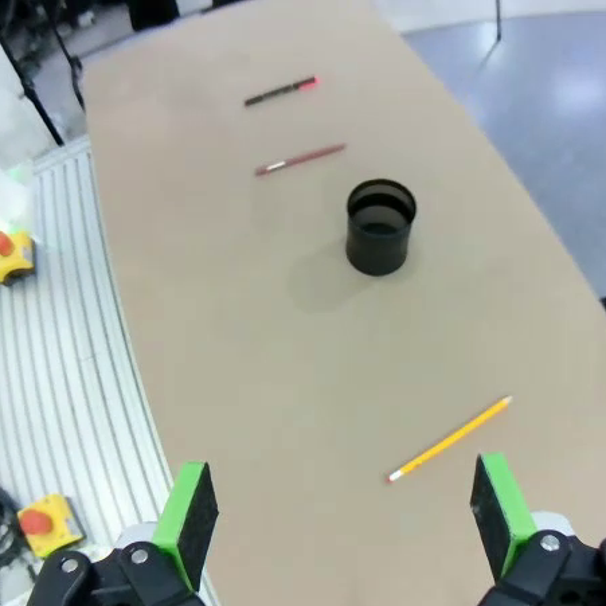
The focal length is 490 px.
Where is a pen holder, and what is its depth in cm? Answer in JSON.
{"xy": [382, 206], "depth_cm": 60.8}
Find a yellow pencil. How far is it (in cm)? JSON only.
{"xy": [501, 403], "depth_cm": 56.1}
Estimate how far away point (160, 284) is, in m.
0.633
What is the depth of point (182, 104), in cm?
75.7
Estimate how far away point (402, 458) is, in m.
0.547
